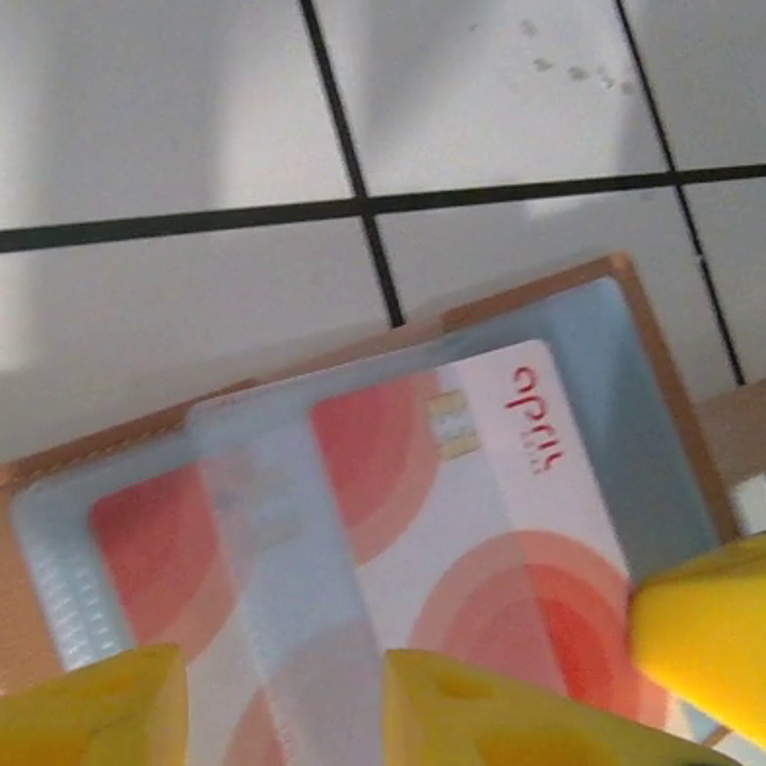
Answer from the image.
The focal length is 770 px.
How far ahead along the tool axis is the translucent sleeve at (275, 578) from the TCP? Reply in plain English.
The gripper's remaining advance to be level with the translucent sleeve at (275, 578) is 0.025 metres.
